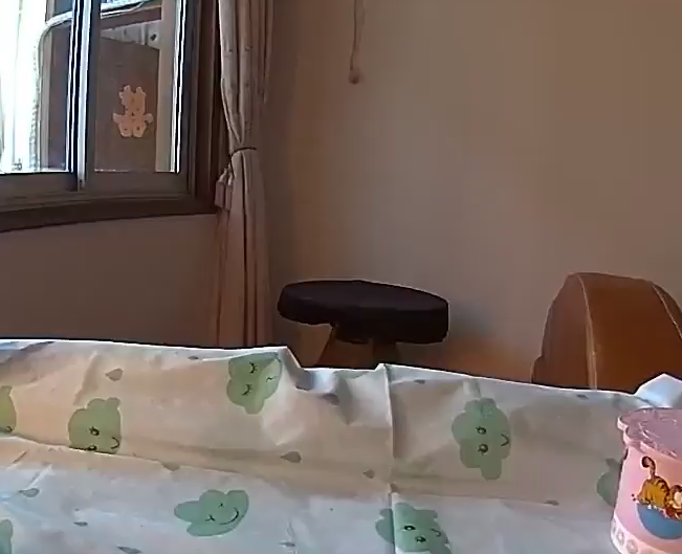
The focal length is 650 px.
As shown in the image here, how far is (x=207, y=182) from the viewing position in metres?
2.474

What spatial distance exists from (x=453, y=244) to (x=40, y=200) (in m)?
1.538

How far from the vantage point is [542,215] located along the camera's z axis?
7.933ft

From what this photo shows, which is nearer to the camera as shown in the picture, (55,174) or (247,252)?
(55,174)

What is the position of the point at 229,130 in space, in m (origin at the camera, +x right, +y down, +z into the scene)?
(-0.408, -0.581, 2.439)

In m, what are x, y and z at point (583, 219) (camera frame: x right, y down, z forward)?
(0.925, -0.262, 2.366)

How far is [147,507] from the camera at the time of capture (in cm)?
36.9

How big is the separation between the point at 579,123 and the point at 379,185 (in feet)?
2.781

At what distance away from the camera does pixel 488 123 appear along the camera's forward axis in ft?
8.061

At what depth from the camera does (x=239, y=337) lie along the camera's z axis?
247.1cm

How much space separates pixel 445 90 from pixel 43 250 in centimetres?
162.9

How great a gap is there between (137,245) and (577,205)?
1.610m

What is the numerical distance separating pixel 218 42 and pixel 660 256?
1848 mm

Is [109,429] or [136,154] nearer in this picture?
[109,429]

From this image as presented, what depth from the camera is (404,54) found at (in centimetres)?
253.7

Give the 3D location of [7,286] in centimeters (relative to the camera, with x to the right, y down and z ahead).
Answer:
(-87.1, -1.3, 155.3)

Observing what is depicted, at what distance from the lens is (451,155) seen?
2518mm

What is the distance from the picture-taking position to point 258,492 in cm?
40.1

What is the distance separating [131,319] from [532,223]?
4.987 ft

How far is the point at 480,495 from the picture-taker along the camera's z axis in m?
0.423

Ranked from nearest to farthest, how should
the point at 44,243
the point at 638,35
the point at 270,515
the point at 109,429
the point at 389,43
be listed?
the point at 270,515
the point at 109,429
the point at 44,243
the point at 638,35
the point at 389,43

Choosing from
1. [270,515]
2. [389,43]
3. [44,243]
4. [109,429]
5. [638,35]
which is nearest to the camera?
[270,515]

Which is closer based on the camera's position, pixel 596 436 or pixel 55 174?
pixel 596 436
